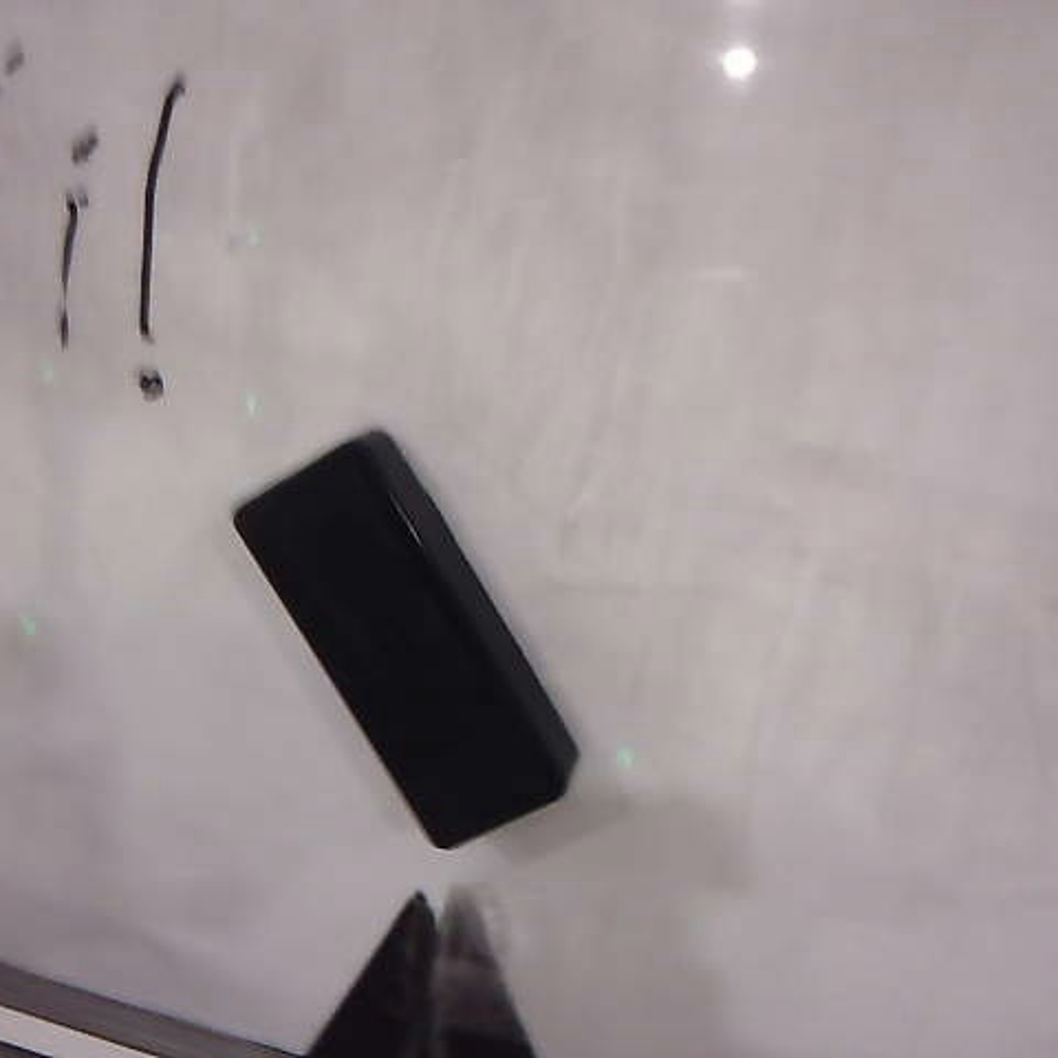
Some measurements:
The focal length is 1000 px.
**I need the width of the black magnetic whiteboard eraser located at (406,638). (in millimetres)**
about 53 mm

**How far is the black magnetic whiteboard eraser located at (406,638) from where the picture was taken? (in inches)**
about 11.6 in

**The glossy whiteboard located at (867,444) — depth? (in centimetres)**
about 28.0 cm

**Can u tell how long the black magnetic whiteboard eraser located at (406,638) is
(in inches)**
about 4.8 in

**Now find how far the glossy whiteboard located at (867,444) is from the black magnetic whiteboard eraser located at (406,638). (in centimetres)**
about 14.2 cm

